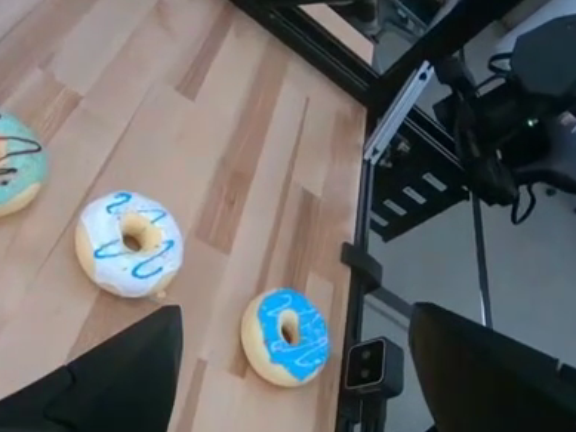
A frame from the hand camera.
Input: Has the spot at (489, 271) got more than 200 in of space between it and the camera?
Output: no
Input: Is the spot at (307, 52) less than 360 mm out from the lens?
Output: no
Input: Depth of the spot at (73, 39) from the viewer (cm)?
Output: around 44.5 cm
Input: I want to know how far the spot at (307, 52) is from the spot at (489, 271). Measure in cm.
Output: around 220.0 cm
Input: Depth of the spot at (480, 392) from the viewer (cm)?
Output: around 8.0 cm
